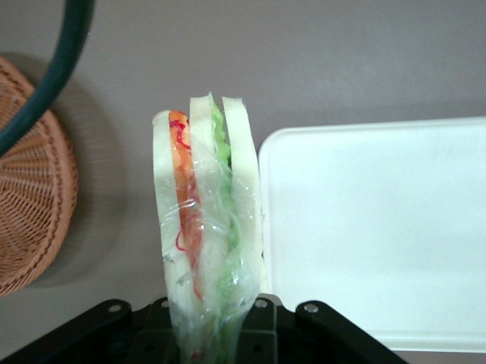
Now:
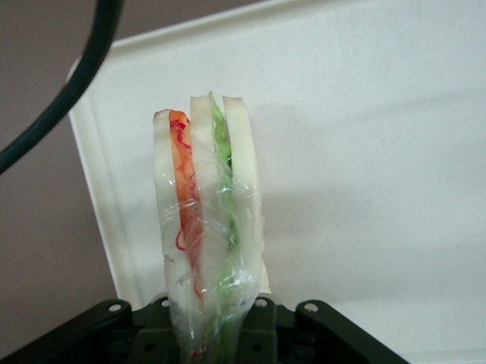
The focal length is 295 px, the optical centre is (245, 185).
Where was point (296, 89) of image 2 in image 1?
[399, 170]
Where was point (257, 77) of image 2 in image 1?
[377, 159]
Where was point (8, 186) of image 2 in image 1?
hidden
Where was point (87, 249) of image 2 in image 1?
hidden
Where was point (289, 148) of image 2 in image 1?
[388, 202]
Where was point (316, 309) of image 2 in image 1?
on the gripper
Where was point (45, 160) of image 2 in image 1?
hidden
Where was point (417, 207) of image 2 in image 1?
[456, 247]
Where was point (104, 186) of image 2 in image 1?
[266, 208]
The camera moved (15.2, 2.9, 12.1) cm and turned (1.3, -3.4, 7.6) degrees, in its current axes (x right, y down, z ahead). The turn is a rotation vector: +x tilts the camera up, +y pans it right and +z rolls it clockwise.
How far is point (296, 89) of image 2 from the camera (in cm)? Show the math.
Match in image 1: (399, 170)
Lens distortion: small
Corrected for the turn = (399, 170) rotated by (-1.3, 3.4, -7.6) degrees = (419, 154)
Shift in x = 419 - 296 = 123 px
Pixels from centre = 419 - 245 = 174 px
Depth = (focal length * move right - pixels from centre * move ahead) / shift = (295 * 15.2 - 174 * 12.1) / 123 = (4484 - 2105.4) / 123 = 2378.6 / 123 = 19.3 cm
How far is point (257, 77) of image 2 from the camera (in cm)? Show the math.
Match in image 1: (377, 159)
Lens distortion: small
Corrected for the turn = (377, 159) rotated by (-1.3, 3.4, -7.6) degrees = (394, 146)
Shift in x = 394 - 257 = 137 px
Pixels from centre = 394 - 245 = 149 px
Depth = (focal length * move right - pixels from centre * move ahead) / shift = (295 * 15.2 - 149 * 12.1) / 137 = (4484 - 1802.9) / 137 = 2681.1 / 137 = 19.6 cm
